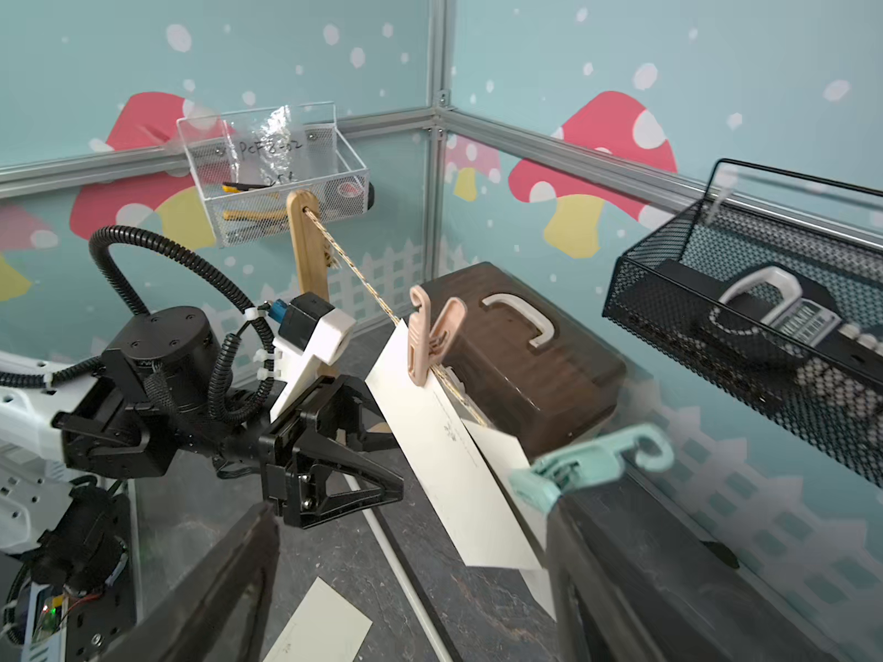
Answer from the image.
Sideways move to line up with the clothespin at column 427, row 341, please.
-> 10 mm right
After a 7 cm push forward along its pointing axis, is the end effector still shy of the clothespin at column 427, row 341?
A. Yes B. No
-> A
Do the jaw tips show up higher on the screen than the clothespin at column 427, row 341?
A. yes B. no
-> B
